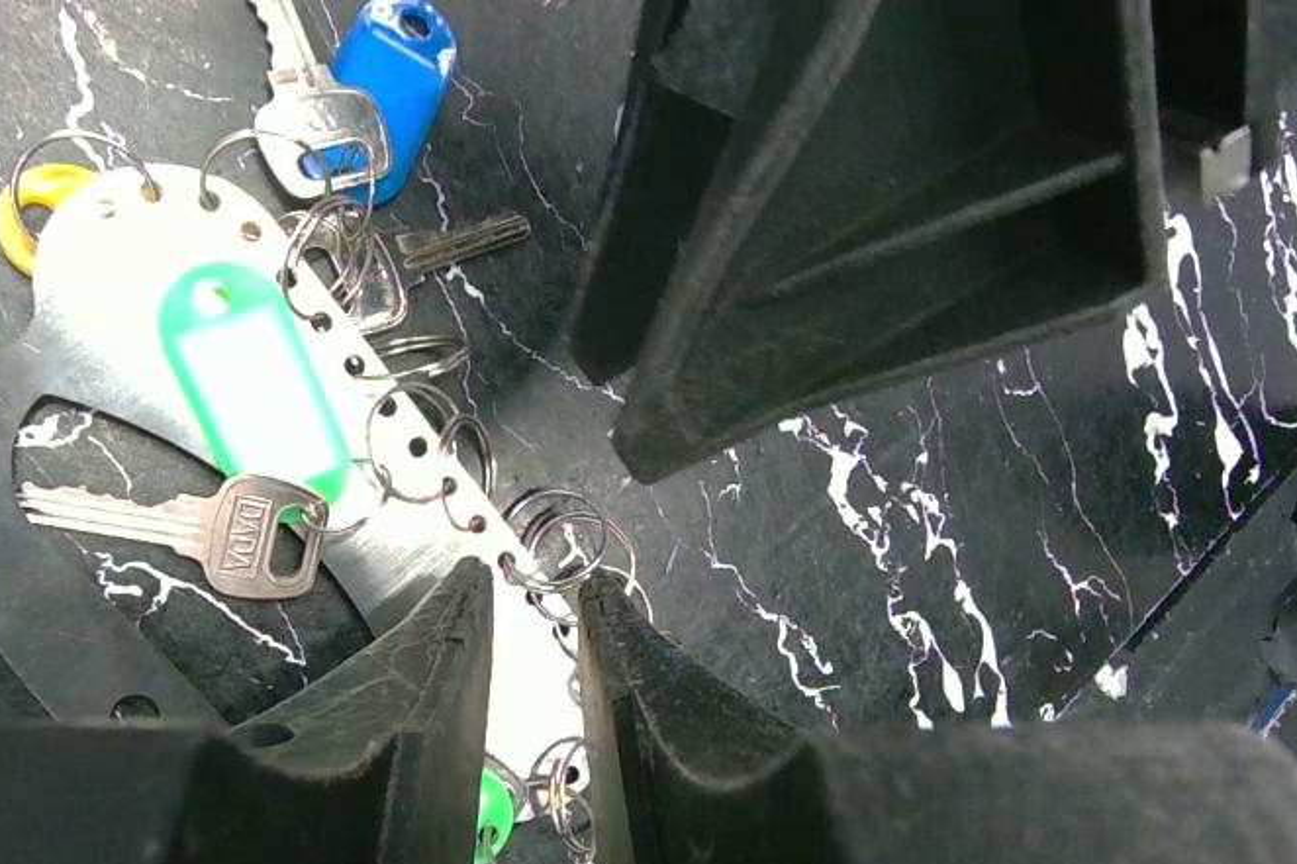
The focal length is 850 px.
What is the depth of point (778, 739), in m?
0.072
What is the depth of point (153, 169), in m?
0.152
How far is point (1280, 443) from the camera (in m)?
0.320
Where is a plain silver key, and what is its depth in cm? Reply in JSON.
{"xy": [216, 529], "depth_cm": 15.4}
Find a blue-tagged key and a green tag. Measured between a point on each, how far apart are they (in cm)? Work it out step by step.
Blue-tagged key: pixel (396, 59), depth ≈ 17.0 cm
Green tag: pixel (234, 347), depth ≈ 14.9 cm
Offset in the image plane ≈ 6.6 cm
Depth offset = 17.0 - 14.9 = 2.1 cm
Total distance = √(offset in the image plane² + depth offset²) = √(6.6² + 2.1²) = 6.9 cm
